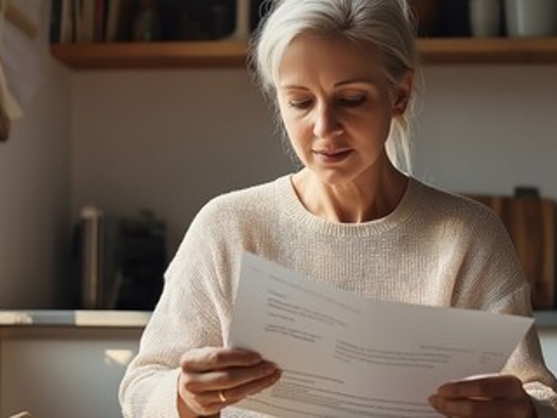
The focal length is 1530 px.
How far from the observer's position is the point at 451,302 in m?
1.63

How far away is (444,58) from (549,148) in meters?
0.33

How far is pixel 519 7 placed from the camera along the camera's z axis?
132 inches

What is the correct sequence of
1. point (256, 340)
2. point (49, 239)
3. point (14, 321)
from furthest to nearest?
point (49, 239) → point (14, 321) → point (256, 340)

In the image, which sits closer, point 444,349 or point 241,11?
point 444,349

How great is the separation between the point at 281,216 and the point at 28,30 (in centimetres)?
165

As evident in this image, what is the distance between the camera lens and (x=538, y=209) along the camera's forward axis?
3446mm

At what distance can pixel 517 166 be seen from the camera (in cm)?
353

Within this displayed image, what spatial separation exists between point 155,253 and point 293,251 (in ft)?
5.97

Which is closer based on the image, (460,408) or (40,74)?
(460,408)

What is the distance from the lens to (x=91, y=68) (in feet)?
11.8

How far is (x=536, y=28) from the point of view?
11.0 feet

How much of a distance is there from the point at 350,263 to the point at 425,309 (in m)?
0.31

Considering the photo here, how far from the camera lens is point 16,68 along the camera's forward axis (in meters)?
3.10

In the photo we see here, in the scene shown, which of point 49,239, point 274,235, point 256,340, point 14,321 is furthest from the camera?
point 49,239

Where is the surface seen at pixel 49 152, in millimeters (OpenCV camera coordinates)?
(-507, -125, 3419)

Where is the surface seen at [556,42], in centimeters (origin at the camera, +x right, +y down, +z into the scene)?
(60, -36, 330)

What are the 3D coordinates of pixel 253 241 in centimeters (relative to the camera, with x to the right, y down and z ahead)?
(-3, 3, 165)

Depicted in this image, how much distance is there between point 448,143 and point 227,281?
198cm

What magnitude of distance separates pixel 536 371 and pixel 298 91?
38cm

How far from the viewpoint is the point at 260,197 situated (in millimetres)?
1686

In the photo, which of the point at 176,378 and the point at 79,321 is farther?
the point at 79,321

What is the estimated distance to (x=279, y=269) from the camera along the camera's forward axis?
4.22 ft
